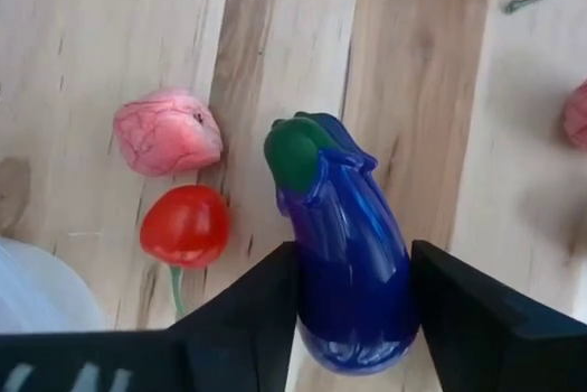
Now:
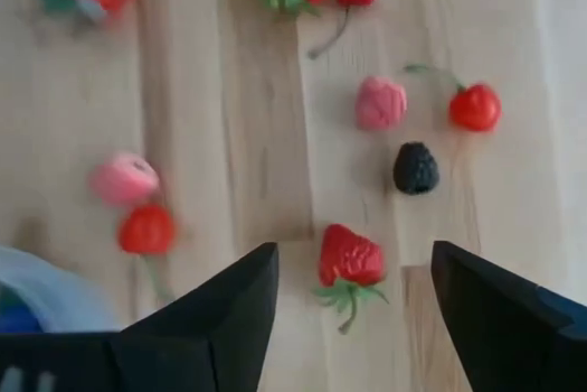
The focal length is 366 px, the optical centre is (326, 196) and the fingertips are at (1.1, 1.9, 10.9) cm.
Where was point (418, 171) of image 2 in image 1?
out of view
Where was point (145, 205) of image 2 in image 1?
[193, 181]
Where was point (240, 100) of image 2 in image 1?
[378, 50]
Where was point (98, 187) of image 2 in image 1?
[126, 137]
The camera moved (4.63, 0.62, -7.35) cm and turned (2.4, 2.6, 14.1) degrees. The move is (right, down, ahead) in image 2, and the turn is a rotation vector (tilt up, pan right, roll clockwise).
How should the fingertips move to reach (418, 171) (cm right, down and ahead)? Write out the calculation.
Same point in image 1: out of view, so can't triangulate
Estimated depth ~ 17.8 cm
Right of the camera = (x - centre x) * depth / focal length = (418 - 326) * 17.8 / 366 = 4.5 cm
Down from the camera = (y - centre y) * depth / focal length = (171 - 196) * 17.8 / 366 = -1.2 cm
From the fingertips = (right, down, depth) - fingertips = (4.5, -1.2, 17.8) - (1.1, 1.9, 10.9) = (3.4, -3.1, 6.9) cm
Is that point where the fingertips would close? no
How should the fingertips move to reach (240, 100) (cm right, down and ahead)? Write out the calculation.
Same point in image 1: (378, 50)
Lens distortion: small
Corrected for the turn = (378, 50) rotated by (-2.4, -2.6, -14.1) degrees = (326, 62)
Disparity in x = 326 - 240 = 86 px
Pixels from centre = 326 - 326 = 0 px
Depth = (focal length * move right - pixels from centre * move ahead) / disparity = (366 * 4.63 - 0 * (-7.35)) / 86 = (1694.58 - 0) / 86 = 1694.58 / 86 = 19.7 cm
Right of the camera = (x - centre x) * depth / focal length = (240 - 326) * 19.7 / 366 = -4.6 cm
Down from the camera = (y - centre y) * depth / focal length = (100 - 196) * 19.7 / 366 = -5.2 cm
From the fingertips = (right, down, depth) - fingertips = (-4.6, -5.2, 19.7) - (1.1, 1.9, 10.9) = (-5.7, -7.1, 8.8) cm
Is that point where the fingertips would close? no
